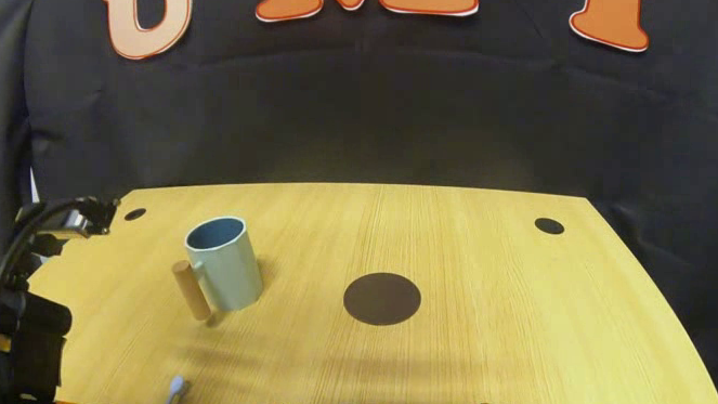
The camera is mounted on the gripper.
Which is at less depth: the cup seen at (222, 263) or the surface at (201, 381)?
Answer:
the surface at (201, 381)
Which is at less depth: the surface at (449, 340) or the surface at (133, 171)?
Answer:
the surface at (449, 340)
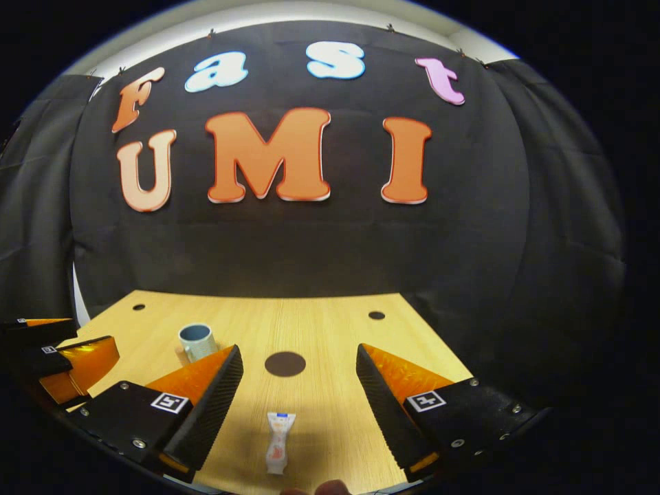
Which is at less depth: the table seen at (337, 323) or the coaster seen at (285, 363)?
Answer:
the coaster
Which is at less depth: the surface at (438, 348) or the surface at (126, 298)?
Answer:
the surface at (438, 348)
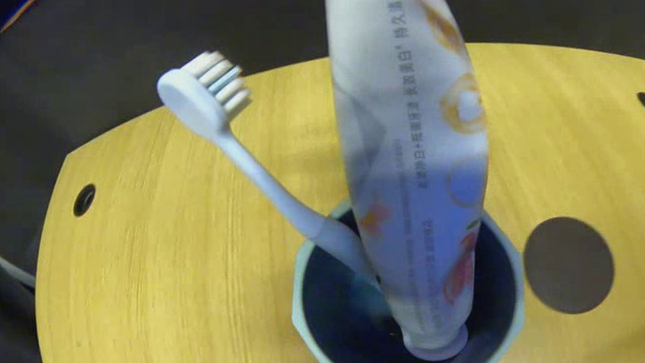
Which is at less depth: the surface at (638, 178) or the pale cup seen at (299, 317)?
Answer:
the pale cup seen at (299, 317)
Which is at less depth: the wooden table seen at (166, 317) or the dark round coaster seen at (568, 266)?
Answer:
the dark round coaster
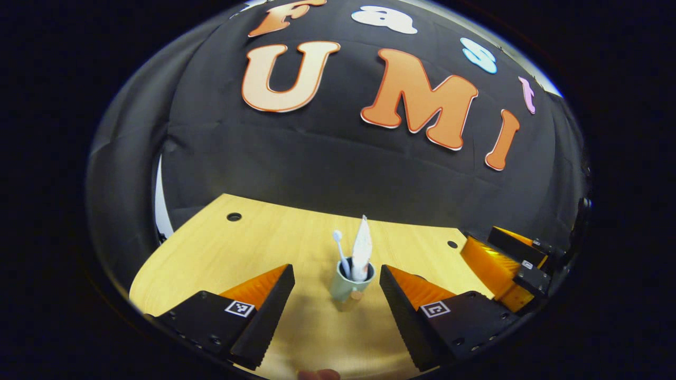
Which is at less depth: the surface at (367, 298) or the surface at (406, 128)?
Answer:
the surface at (367, 298)
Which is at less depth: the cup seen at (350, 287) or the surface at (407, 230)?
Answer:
the cup seen at (350, 287)
